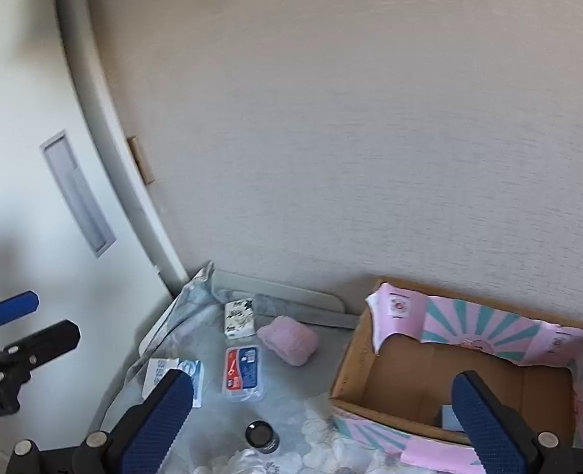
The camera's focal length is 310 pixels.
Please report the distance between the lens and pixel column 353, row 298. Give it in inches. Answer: around 16.7in
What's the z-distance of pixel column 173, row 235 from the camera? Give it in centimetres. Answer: around 51.8cm
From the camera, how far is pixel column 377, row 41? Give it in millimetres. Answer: around 232mm
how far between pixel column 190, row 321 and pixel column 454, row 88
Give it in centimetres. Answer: around 47.5cm
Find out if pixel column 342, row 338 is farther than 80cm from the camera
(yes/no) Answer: no
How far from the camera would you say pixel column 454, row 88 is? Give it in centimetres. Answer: around 22.8cm
